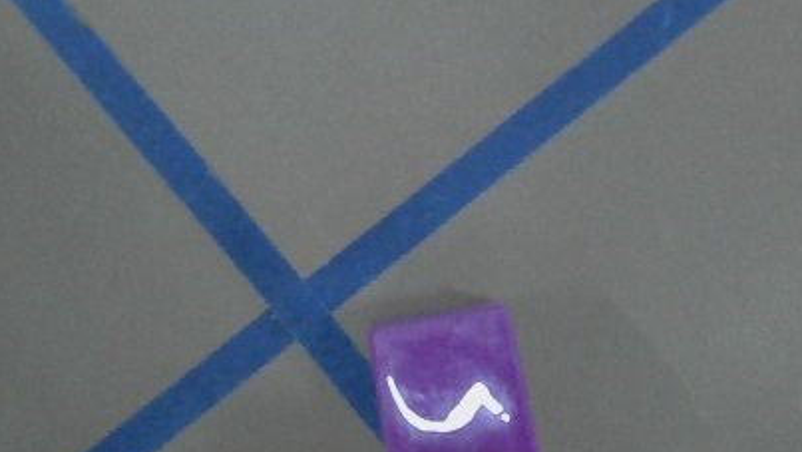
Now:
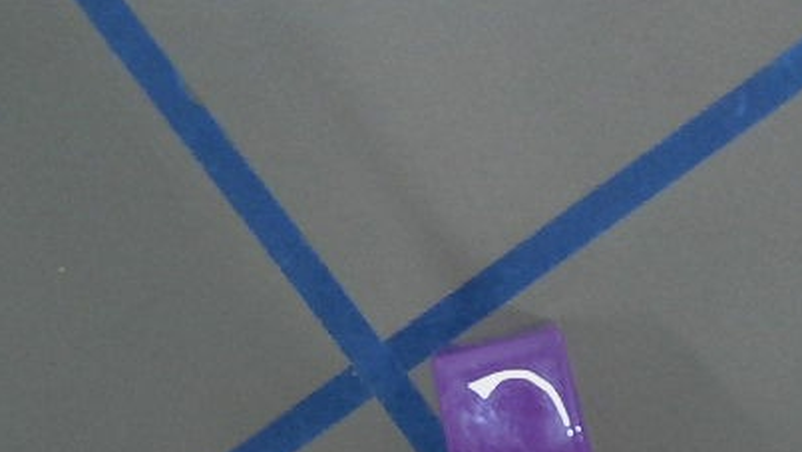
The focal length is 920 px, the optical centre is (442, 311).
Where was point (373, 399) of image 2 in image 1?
[295, 343]
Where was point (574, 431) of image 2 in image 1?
moved
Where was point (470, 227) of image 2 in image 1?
[393, 152]
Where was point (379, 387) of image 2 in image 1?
[301, 329]
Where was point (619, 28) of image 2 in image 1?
out of view
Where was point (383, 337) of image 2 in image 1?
[304, 275]
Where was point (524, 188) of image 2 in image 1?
[448, 108]
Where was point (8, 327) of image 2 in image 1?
out of view
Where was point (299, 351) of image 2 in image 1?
[211, 295]
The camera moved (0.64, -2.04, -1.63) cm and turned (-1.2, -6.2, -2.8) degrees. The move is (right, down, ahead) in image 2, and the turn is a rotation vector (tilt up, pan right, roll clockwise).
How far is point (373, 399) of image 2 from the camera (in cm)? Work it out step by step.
Same point in image 1: (295, 343)
Lens distortion: small
With the camera's turn undone = (295, 343) rotated by (1.2, 6.2, 2.8) degrees = (395, 319)
Disparity in y = 319 - 399 = -80 px
Pixels from centre = 319 - 311 = 8 px
Depth = (focal length * move down - pixels from centre * move ahead) / disparity = (920 * (-2.04) - 8 * (-1.63)) / (-80) = (-1876.8 - (-13.04)) / (-80) = -1863.76 / (-80) = 23.3 cm
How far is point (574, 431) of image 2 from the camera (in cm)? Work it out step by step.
Same point in image 1: it moved, so can't triangulate
Depth by eye ~ 21.4 cm
